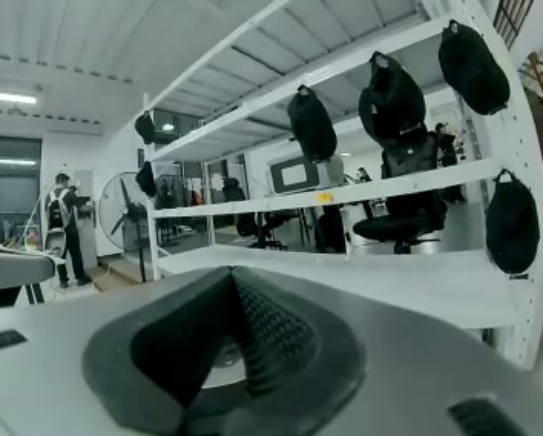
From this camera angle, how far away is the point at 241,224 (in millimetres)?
3008

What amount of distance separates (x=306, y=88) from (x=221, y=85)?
0.952 meters

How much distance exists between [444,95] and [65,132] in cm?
691.7

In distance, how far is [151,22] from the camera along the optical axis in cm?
153.9

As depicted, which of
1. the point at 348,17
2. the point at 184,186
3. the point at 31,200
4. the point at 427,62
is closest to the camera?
the point at 427,62

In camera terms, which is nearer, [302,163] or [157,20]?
[302,163]

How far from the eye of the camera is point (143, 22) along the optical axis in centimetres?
150.9

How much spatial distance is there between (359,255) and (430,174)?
82.7 cm

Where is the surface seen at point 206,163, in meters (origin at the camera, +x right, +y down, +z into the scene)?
(-0.600, -0.491, 2.038)

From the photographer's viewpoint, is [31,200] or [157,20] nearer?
[157,20]

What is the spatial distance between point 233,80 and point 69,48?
6.992 ft

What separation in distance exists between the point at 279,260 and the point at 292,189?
56.9cm

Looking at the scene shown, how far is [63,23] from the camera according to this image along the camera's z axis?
1.144 meters

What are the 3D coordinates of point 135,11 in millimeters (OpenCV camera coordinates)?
(-1226, -1851, 1346)

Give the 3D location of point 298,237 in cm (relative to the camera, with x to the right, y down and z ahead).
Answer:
(43.4, 31.5, 386.4)

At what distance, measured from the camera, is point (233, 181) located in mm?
3208

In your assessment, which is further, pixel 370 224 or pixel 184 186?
pixel 184 186

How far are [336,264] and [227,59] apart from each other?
4.253 ft

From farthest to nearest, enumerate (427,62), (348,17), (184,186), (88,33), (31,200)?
(184,186)
(31,200)
(88,33)
(348,17)
(427,62)

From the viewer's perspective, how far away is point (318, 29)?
965 mm

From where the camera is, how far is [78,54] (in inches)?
64.59

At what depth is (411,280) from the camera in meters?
0.917

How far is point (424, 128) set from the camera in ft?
1.837
